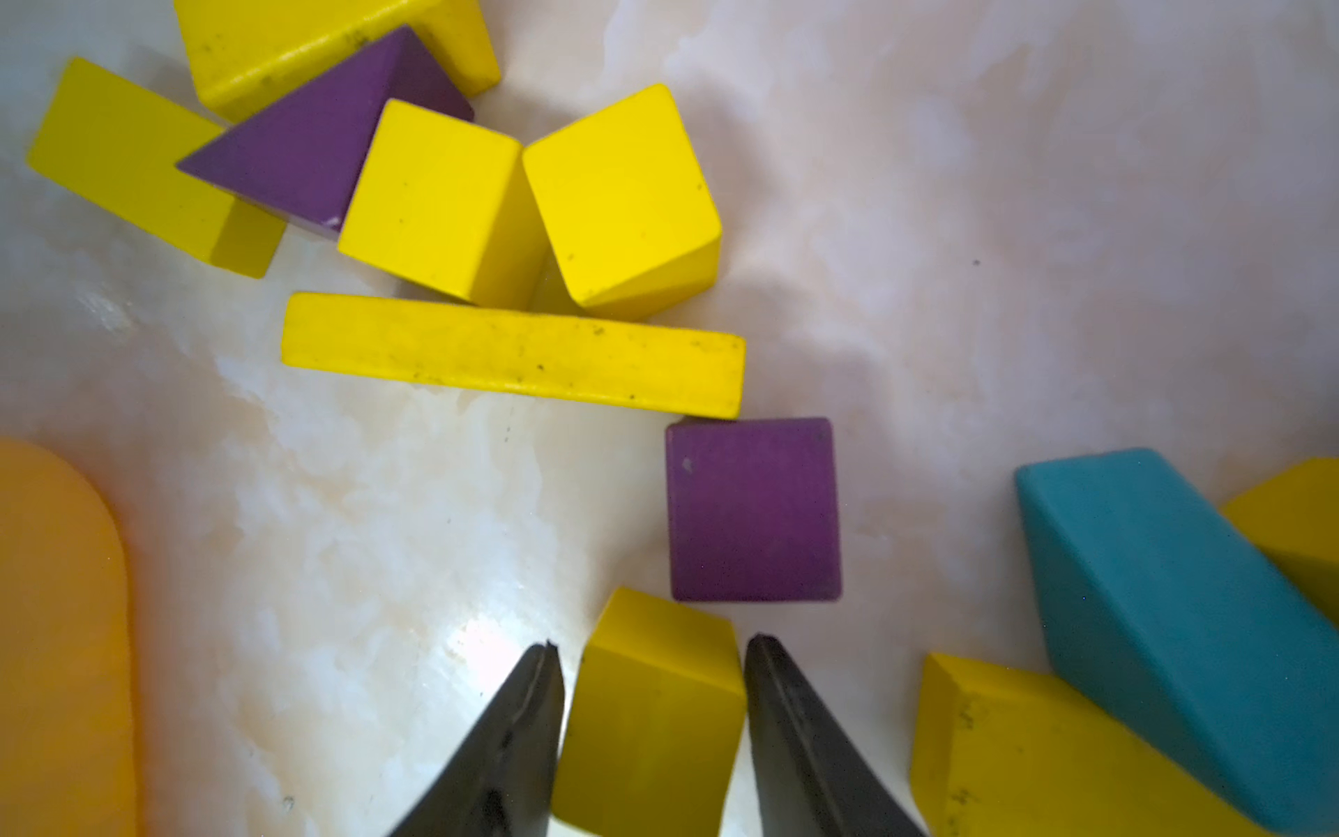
(1) How long is the long yellow bar at (625, 364), measured along its longest visible side?
Solution: approximately 89 mm
(2) Could you tell me the width of the purple block at (755, 538)?
Solution: approximately 29 mm
(3) Along the viewing direction, how far away is the yellow block at (114, 141)?
Solution: approximately 114 mm
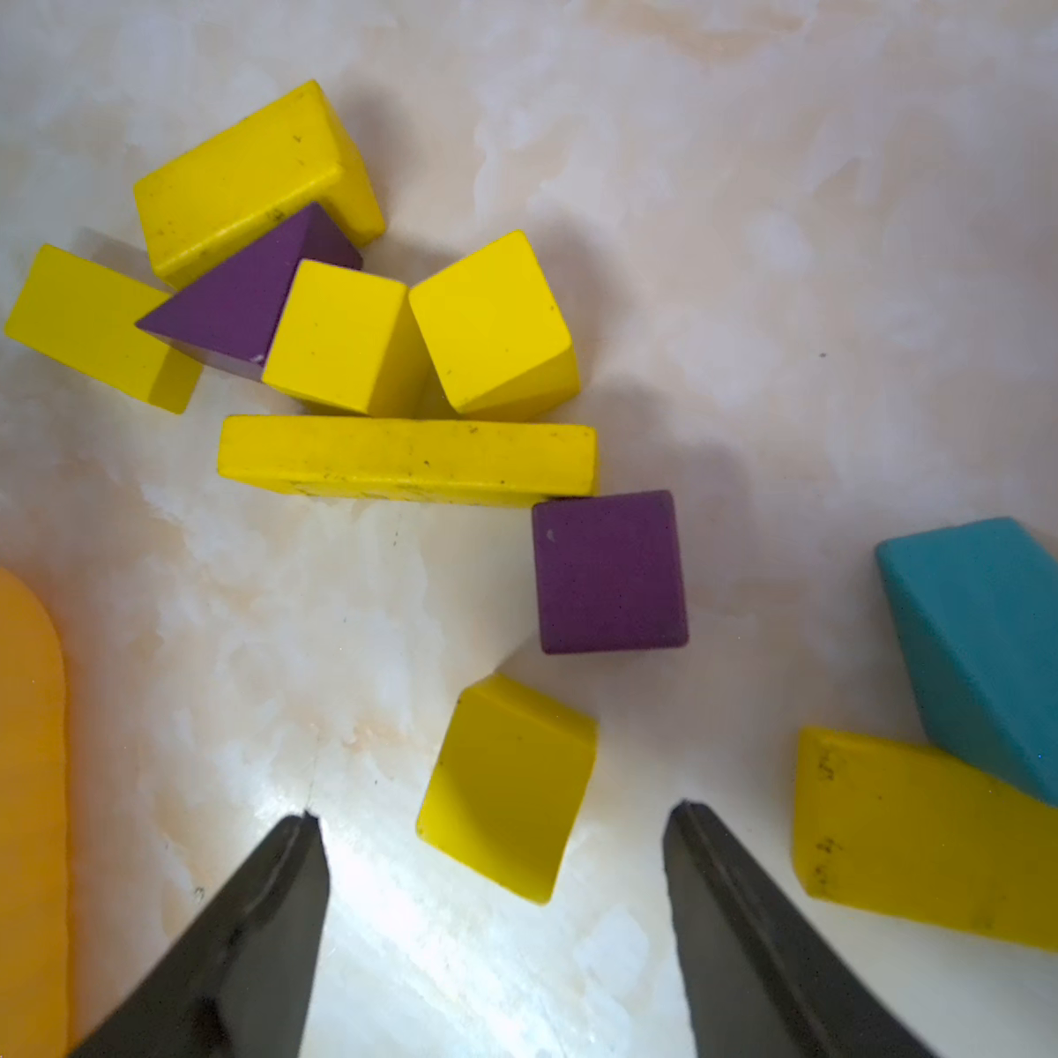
(4) Along the viewing direction, how far away is the purple block at (607, 541)?
Solution: approximately 122 mm
